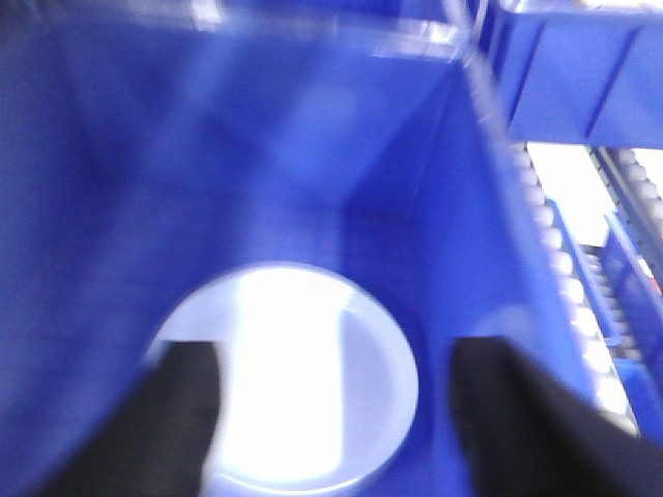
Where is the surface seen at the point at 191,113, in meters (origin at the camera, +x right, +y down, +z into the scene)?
(-0.126, -0.106, 0.461)

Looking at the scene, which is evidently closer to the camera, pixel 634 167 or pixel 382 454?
pixel 382 454

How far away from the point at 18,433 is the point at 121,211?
0.215 meters

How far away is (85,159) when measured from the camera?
0.469m

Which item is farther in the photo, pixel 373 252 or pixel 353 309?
pixel 373 252

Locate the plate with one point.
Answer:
[300,383]

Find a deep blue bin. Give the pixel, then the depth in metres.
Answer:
(259, 156), 0.490 metres

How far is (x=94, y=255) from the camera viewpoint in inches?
17.36

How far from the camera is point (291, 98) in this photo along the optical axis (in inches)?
17.71

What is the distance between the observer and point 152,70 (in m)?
0.436

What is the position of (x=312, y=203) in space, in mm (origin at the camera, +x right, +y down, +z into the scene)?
(-19, -29, 518)

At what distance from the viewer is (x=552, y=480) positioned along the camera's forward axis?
69 millimetres

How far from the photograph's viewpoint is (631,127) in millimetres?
623

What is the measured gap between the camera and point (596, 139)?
2.078ft

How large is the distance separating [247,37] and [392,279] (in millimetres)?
237

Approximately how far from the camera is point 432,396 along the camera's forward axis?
370 mm

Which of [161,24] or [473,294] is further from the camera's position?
[161,24]

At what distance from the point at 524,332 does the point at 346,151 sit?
281 millimetres

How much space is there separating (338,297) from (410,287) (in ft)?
0.250

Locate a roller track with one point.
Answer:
(565, 268)
